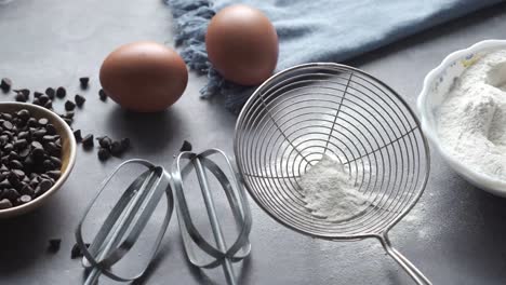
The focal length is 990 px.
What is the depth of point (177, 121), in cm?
63.4
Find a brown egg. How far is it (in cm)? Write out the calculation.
Position in the image: (144, 77)
Endpoints: (101, 73), (187, 79)
Apparent span = sqrt((187 - 101)^2 + (79 - 73)^2) = 86 px
Actual span: about 5.4 cm
Distance from the camera = focal length * actual span / apparent span = 990 * 5.4 / 86 = 62.2 cm
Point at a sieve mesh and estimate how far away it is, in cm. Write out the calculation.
Position in the image: (336, 133)
Endpoints: (239, 118), (427, 176)
Apparent span = sqrt((427 - 239)^2 + (176 - 118)^2) = 197 px
Actual span: about 12.2 cm
Distance from the camera = focal length * actual span / apparent span = 990 * 12.2 / 197 = 61.3 cm
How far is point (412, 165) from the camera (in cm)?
60.0
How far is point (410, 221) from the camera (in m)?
0.574
